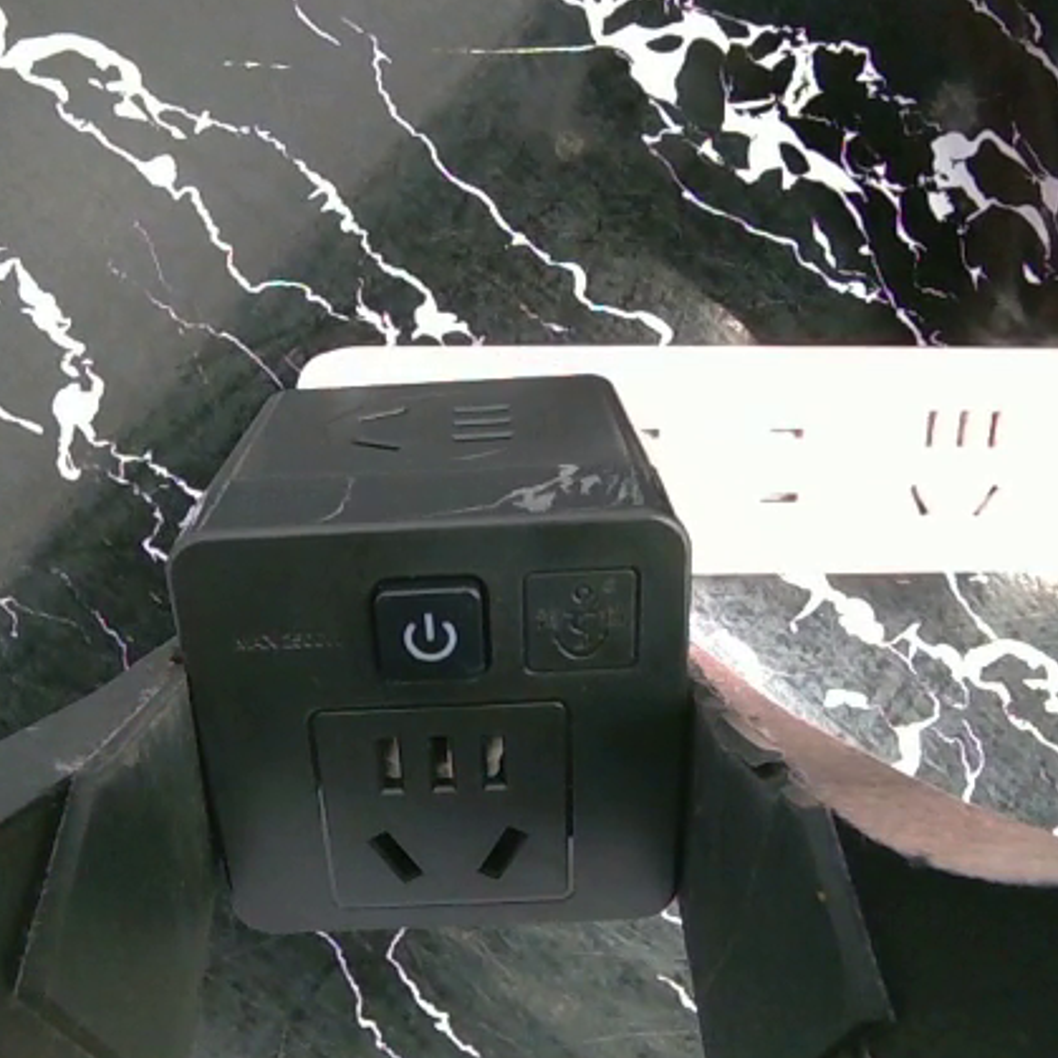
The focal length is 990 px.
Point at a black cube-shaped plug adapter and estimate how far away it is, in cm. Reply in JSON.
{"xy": [430, 576], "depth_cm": 11.3}
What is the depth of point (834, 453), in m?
0.194
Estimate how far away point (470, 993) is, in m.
0.215
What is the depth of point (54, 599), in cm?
20.7
